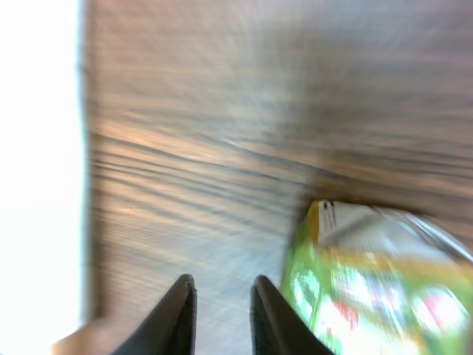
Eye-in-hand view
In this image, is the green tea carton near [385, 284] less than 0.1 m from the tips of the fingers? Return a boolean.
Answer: True
